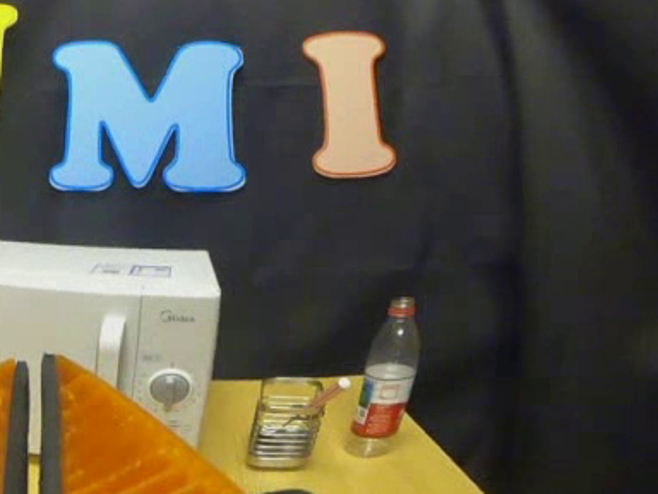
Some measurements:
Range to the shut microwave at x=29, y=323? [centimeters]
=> 46.9
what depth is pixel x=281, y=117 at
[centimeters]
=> 95.1
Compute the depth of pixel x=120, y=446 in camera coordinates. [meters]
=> 0.104
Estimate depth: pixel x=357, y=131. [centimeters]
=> 98.5
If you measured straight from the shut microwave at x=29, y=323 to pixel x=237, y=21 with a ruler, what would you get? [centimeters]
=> 72.8
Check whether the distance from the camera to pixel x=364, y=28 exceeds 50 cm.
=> Yes
